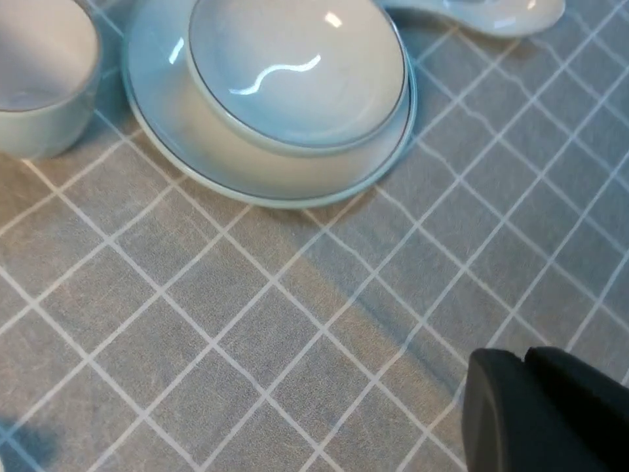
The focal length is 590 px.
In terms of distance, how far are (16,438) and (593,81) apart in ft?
1.521

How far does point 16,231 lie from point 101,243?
0.146ft

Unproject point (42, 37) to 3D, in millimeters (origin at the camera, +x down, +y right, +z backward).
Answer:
(-100, -137, -295)

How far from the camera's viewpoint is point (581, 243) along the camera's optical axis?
0.411 meters

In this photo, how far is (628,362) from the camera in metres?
0.386

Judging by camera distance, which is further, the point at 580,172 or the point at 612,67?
the point at 612,67

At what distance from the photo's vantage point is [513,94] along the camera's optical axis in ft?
1.466

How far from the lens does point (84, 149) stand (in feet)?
1.115

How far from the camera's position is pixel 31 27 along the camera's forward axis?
0.952ft

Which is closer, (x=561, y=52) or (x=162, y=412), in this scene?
(x=162, y=412)

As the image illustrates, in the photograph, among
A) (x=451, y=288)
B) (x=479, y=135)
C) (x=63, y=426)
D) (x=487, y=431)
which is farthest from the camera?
(x=479, y=135)

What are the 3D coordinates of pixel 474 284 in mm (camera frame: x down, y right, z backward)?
(31, 100, -377)

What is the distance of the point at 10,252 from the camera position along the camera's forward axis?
307 mm

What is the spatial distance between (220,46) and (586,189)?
27.2 cm

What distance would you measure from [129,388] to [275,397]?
3.02 inches

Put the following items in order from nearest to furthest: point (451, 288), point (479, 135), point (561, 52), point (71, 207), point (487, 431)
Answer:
point (487, 431) → point (71, 207) → point (451, 288) → point (479, 135) → point (561, 52)

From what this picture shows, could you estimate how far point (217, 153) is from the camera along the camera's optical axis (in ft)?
1.158

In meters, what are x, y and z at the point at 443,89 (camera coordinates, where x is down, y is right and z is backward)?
(-0.105, 0.092, -0.431)

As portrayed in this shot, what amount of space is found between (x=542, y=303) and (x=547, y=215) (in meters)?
0.064

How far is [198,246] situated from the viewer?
33.7cm

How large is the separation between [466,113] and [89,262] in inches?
10.82

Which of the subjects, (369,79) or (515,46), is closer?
(369,79)

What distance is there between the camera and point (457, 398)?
13.61 inches
